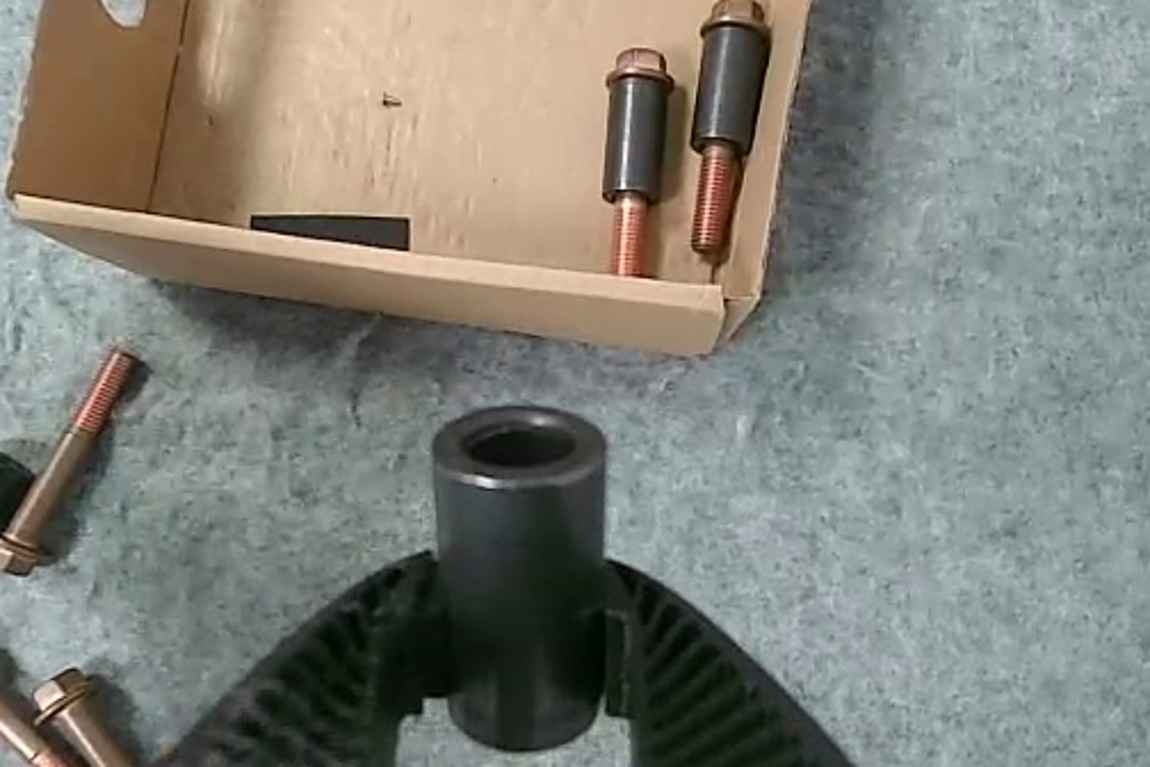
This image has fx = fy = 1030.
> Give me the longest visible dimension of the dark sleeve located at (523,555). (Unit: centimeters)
4.4 cm.
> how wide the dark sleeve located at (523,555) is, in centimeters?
2.0 cm.
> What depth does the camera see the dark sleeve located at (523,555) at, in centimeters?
12.0 cm.
